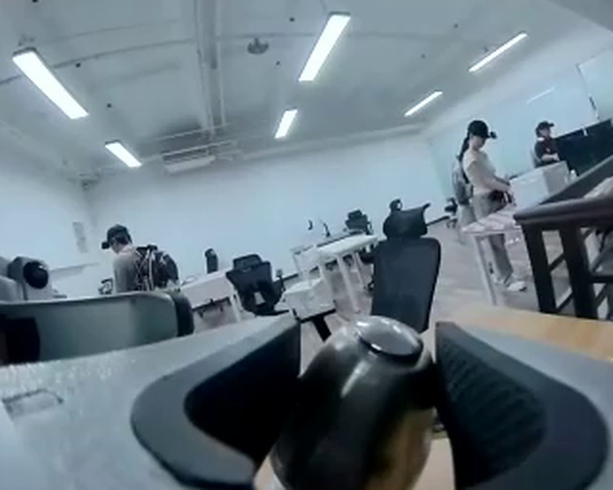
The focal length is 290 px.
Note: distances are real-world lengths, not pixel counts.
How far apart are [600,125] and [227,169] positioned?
18.233ft

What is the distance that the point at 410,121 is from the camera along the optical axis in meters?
5.29

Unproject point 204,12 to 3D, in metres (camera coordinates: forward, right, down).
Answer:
(2.159, -1.075, -2.078)

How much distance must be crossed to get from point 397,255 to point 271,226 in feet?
13.49

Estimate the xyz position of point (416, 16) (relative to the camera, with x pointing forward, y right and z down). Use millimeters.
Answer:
(2966, 1419, -3117)

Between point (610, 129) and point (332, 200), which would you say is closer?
point (610, 129)

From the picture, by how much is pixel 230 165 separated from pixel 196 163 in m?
0.60

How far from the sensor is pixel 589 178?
34.98 inches

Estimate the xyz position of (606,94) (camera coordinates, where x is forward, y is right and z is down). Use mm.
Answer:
(2435, 4353, -1997)

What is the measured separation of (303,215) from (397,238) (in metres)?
4.00

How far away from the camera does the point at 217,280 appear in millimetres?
4596

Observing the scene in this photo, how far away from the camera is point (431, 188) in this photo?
5565 mm

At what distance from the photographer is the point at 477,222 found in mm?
1990

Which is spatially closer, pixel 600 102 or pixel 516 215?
pixel 516 215

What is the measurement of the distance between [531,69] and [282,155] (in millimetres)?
4873

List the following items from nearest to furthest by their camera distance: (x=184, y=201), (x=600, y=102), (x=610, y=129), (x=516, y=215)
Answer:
1. (x=516, y=215)
2. (x=610, y=129)
3. (x=600, y=102)
4. (x=184, y=201)

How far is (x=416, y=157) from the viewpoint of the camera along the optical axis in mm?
5424

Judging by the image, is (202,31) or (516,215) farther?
(202,31)

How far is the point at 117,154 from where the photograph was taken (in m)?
3.67

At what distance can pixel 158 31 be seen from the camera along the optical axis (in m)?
2.25

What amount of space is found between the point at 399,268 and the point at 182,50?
10.256 ft

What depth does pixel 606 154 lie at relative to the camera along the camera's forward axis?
1.95 metres

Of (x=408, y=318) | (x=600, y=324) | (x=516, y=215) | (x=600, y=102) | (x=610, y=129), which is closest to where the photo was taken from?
(x=600, y=324)
